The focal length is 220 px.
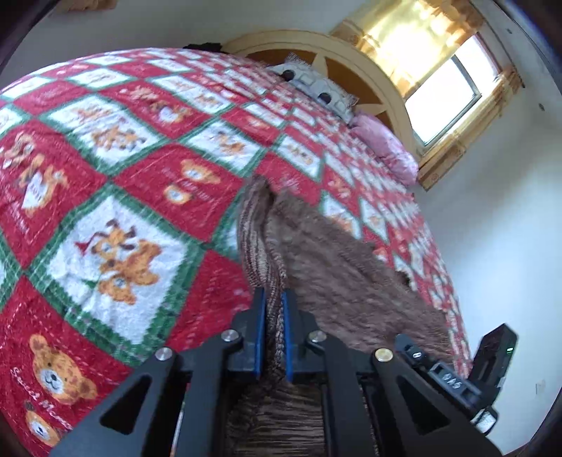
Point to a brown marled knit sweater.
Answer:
[344, 266]

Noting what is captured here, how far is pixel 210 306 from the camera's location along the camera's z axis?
125mm

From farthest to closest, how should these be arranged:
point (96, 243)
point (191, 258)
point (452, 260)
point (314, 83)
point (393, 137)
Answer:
point (452, 260), point (393, 137), point (314, 83), point (191, 258), point (96, 243)

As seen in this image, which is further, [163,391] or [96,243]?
[96,243]

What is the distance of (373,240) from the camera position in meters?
0.333

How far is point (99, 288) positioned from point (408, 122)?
191.9cm

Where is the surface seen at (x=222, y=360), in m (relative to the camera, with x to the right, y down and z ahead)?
(-0.017, 0.041, 0.063)

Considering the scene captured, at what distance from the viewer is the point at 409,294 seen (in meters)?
0.262

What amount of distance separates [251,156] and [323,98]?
1.177 meters

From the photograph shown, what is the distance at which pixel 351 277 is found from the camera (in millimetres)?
198

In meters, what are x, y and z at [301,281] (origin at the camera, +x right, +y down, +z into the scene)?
(0.020, 0.030, 0.157)

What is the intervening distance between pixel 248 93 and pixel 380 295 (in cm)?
51.6

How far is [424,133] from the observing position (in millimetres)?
1411

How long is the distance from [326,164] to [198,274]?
0.330 metres

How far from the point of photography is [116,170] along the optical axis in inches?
5.17

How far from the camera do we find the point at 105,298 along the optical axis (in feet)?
0.284

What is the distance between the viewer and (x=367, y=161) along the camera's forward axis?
2.570 ft

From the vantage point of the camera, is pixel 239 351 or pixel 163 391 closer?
pixel 163 391
